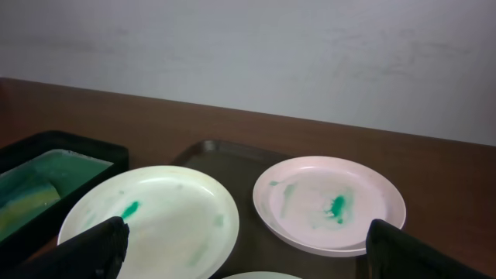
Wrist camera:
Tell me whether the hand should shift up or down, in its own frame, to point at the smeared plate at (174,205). down
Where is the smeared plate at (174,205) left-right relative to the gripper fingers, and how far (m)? 0.095 metres left
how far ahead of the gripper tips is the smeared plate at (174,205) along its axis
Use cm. 19.1 centimetres
